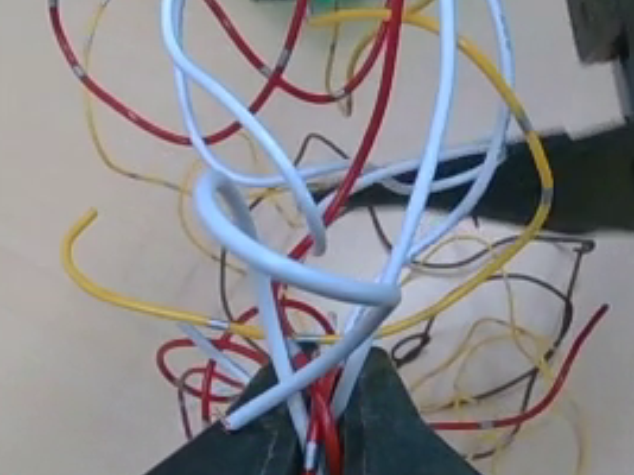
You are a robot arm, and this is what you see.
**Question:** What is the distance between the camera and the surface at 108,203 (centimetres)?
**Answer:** Approx. 42 centimetres

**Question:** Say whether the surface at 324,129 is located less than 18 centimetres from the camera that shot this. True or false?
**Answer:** False

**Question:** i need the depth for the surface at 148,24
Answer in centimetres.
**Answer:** Approx. 46 centimetres

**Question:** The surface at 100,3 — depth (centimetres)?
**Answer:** Approx. 46 centimetres

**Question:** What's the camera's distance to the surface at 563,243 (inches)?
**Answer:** Approx. 16 inches

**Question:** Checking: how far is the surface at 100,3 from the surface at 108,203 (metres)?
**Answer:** Approx. 0.11 metres

